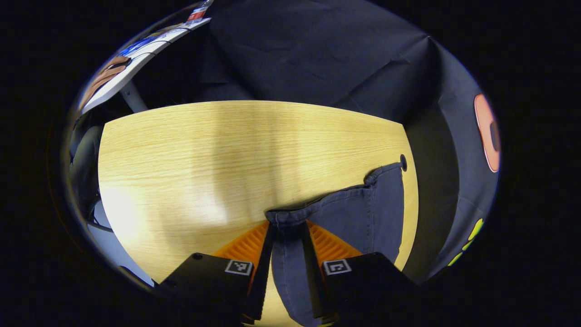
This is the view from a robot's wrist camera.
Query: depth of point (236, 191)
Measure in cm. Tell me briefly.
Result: The z-distance from the camera to point (236, 191) is 12.3 centimeters.
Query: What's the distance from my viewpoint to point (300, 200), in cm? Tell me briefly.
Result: In camera coordinates, point (300, 200) has a depth of 15.0 centimeters.
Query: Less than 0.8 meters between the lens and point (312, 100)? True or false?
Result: True
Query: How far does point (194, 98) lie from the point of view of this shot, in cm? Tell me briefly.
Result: Seen from the camera, point (194, 98) lies at a depth of 63.1 centimeters.
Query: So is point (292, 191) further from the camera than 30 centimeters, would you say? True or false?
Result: False
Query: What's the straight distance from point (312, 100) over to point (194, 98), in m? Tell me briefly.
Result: A string stretched from point (312, 100) to point (194, 98) would measure 0.671 meters.
